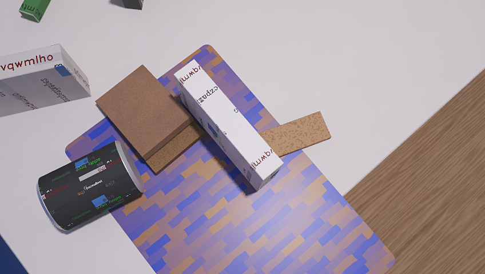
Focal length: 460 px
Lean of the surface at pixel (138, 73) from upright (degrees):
79 deg
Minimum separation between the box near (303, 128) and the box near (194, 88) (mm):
6 millimetres
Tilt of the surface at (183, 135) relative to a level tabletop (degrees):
0 deg
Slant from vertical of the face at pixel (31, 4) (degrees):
90 deg
